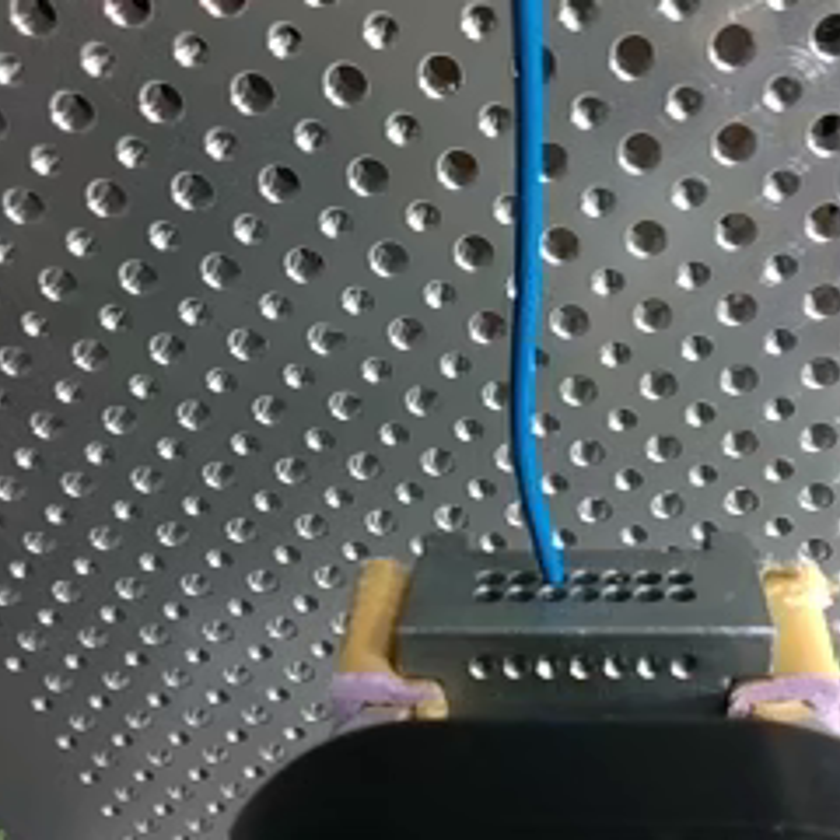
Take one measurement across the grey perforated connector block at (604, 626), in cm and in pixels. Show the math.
Physical size: about 3.9 cm
Opposite edges: (400, 626), (771, 626)
Size in the image = 771 - 400 = 371 px
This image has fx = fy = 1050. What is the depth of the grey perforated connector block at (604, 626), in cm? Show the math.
Depth = focal length * physical size / size in the image = 1050 * 3.9 / 371 = 11.0 cm
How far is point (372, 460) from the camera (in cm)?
28.4
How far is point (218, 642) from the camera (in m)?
0.327
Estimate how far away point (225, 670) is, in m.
0.334
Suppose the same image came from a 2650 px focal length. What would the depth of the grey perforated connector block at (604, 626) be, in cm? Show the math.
Depth = focal length * physical size / size in the image = 2650 * 3.9 / 371 = 27.9 cm
